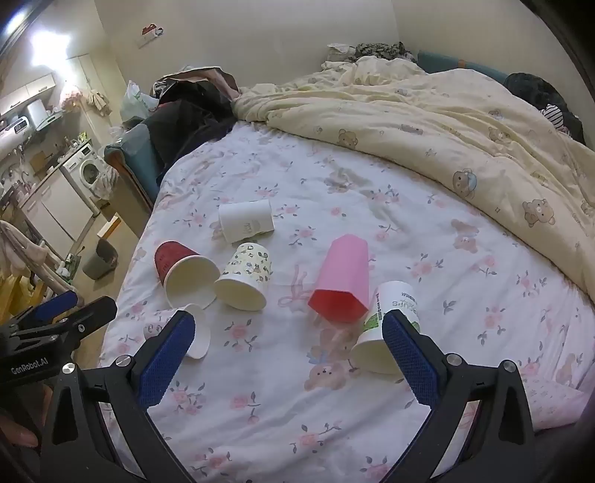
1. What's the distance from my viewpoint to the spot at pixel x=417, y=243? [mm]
roughly 299 mm
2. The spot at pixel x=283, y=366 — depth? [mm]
roughly 238 mm
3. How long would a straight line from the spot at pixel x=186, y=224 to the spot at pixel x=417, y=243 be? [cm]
roughly 43.6 cm
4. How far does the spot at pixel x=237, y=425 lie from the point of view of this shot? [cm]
roughly 19.1 cm
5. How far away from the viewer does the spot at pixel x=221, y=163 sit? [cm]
roughly 59.7 cm
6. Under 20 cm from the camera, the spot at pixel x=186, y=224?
no
